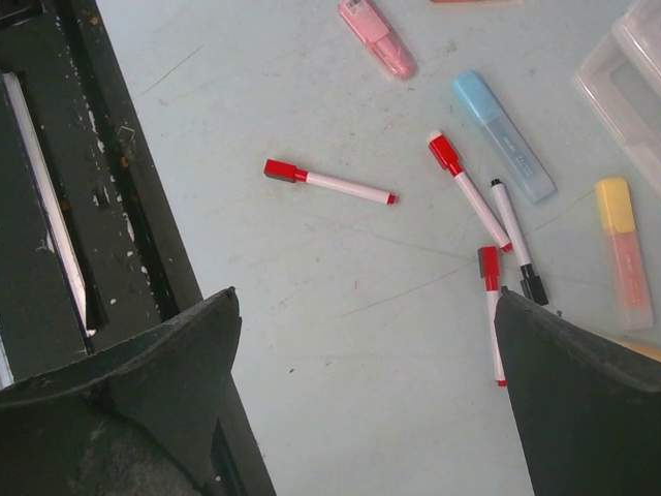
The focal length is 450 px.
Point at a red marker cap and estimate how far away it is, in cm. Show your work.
Location: (442, 149)
Edge pixels: (431, 133), (458, 173)
Size in pixels = √((458 − 431)² + (173 − 133)²) = 48 px
Real size ≈ 4.0 cm
Depth = focal length × real size ÷ size in pixels = 450 × 4.0 ÷ 48 = 37.5 cm
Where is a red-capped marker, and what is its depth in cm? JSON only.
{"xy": [488, 253], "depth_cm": 34.0}
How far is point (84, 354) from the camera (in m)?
0.336
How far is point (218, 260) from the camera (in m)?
0.353
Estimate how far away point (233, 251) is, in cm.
35.3
